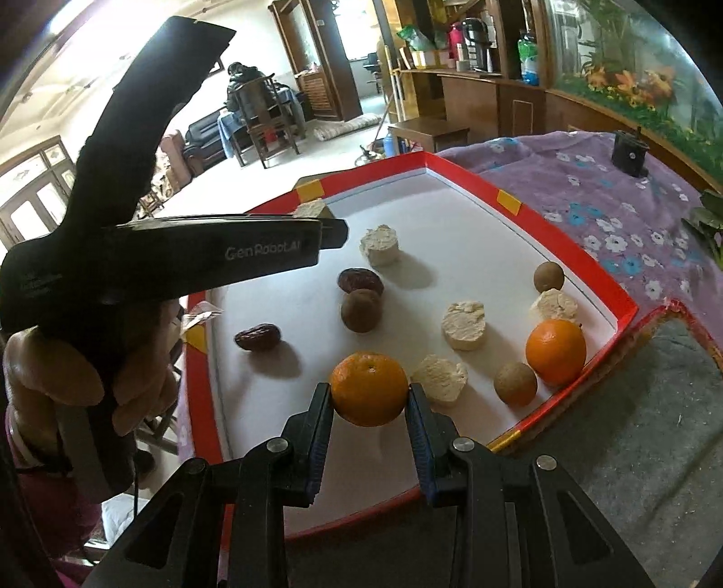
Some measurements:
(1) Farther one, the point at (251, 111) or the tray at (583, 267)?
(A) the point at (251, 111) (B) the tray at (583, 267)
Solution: A
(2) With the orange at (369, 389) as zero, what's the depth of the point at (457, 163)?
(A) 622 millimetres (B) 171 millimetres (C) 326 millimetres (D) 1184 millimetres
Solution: B
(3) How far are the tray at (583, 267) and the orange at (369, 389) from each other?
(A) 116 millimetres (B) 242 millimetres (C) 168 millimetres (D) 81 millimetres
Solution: C
